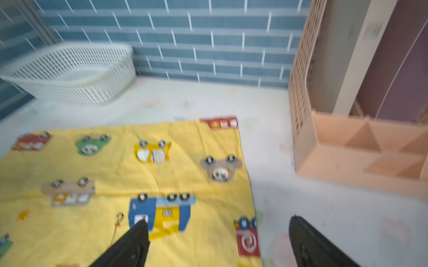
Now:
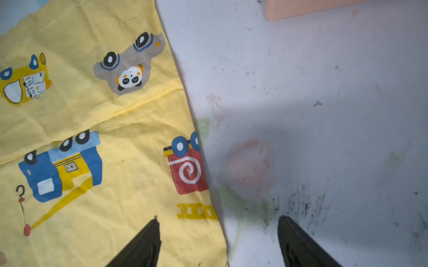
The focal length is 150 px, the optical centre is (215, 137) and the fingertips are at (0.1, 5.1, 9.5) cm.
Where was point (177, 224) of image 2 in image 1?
out of view
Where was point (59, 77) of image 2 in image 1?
[175, 157]
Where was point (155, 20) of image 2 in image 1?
[239, 152]
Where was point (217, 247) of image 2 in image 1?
out of view
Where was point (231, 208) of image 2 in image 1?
out of view
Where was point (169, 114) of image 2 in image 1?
[240, 202]
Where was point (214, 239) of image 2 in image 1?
out of view
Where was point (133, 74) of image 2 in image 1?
[222, 173]
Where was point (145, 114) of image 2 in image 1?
[225, 197]
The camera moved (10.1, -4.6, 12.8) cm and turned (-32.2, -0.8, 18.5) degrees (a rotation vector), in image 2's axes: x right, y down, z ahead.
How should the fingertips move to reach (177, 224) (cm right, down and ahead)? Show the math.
Match in image 1: out of view, so can't triangulate
Depth ≈ 13.8 cm
Right of the camera ≈ -3.6 cm
Down from the camera ≈ 7.5 cm
Offset = (right, down, depth) - fingertips = (-3.6, 7.5, 13.8) - (0.1, 5.1, 9.5) = (-3.7, 2.4, 4.3) cm
Would the fingertips close on that exact spot? no
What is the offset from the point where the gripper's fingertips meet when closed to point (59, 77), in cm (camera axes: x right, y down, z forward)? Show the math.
Match in image 1: (175, 157)
Lens distortion: small
With the camera's turn undone = (175, 157) rotated by (32.2, 0.8, -18.5) degrees = (169, 83)
Disparity in x = 169 - 59 = 110 px
Pixels from centre = 169 - 215 = -46 px
Depth = (focal length · move right - pixels from centre · move ahead) / disparity = (150 · 10.1 - (-46) · 12.8) / 110 = (1515 - (-588.8)) / 110 = 2103.8 / 110 = 19.1 cm
Right of the camera ≈ -19.9 cm
Down from the camera ≈ -7.2 cm
Offset = (right, down, depth) - fingertips = (-19.9, -7.2, 19.1) - (0.1, 5.1, 9.5) = (-20.0, -12.3, 9.6) cm
Would the fingertips close on that exact spot? no
